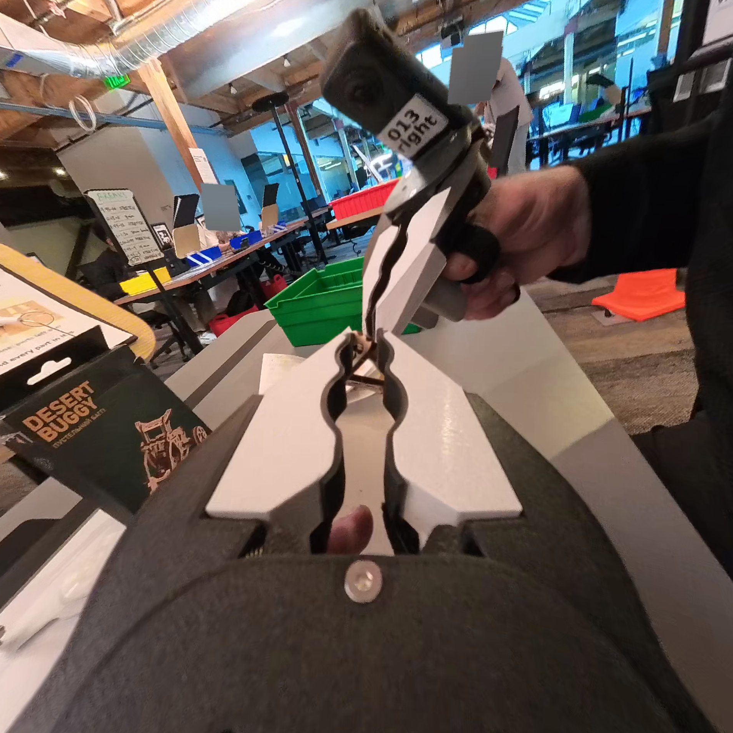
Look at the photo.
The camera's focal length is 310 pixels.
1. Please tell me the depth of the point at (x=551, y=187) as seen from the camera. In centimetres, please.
19.3 cm
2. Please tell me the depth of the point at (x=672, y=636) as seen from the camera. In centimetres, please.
15.7 cm
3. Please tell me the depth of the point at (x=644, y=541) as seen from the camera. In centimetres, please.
19.3 cm
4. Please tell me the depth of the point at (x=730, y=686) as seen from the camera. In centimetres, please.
13.9 cm
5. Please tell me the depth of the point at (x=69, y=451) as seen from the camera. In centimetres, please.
21.3 cm
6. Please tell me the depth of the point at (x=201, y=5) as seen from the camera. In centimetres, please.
282.5 cm
